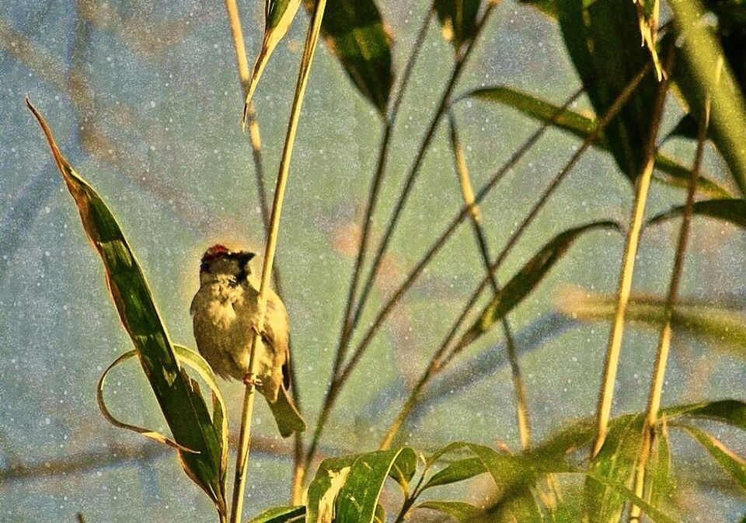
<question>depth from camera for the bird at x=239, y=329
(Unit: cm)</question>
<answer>111.5</answer>
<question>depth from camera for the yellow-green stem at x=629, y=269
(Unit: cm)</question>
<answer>85.9</answer>
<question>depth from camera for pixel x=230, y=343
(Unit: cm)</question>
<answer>110.6</answer>
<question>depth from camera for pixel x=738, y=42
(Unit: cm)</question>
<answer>91.7</answer>
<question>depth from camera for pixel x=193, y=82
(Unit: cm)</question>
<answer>117.9</answer>
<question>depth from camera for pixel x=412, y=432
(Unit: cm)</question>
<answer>111.9</answer>
